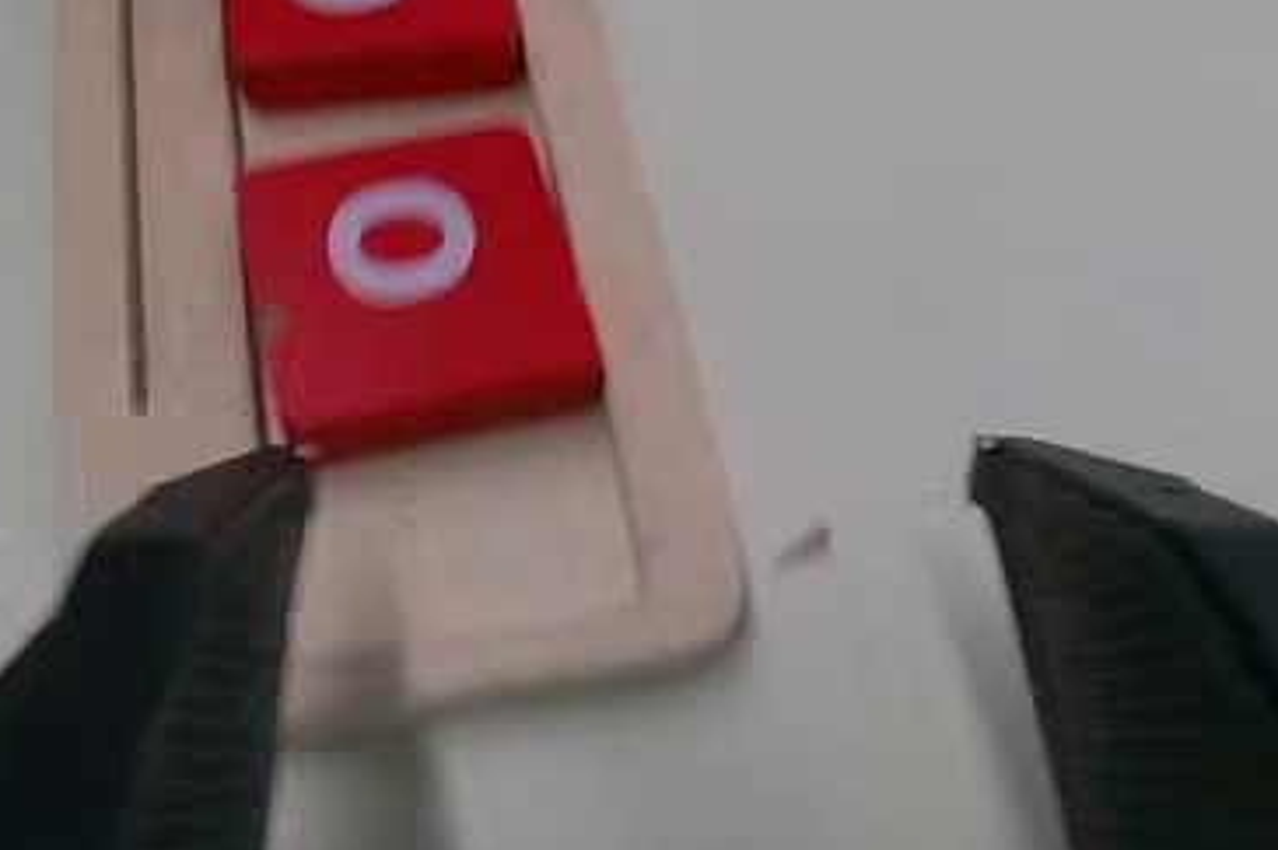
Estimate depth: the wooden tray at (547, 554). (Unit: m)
I'd estimate 0.134 meters.
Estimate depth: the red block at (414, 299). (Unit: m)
I'd estimate 0.139 meters.
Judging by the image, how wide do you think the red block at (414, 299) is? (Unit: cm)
Somewhere near 3.3 centimeters.
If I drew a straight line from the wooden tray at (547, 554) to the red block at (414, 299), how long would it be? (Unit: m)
0.029 meters
